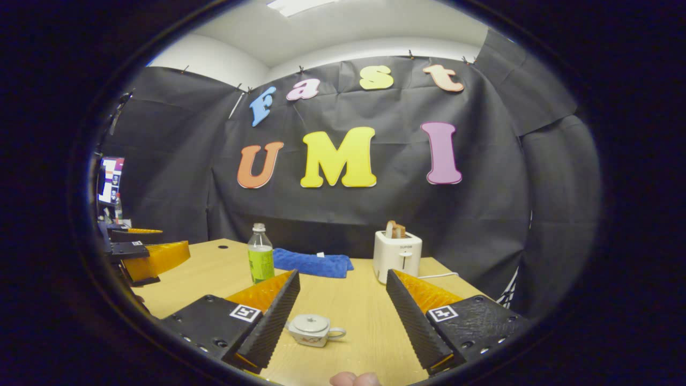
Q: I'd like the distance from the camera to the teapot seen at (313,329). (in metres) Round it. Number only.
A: 0.19
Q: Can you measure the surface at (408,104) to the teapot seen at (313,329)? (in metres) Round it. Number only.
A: 1.02
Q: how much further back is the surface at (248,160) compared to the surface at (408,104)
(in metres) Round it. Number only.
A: 0.31
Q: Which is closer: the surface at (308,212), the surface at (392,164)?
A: surface at (392,164)
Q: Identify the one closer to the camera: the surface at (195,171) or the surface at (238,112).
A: surface at (195,171)
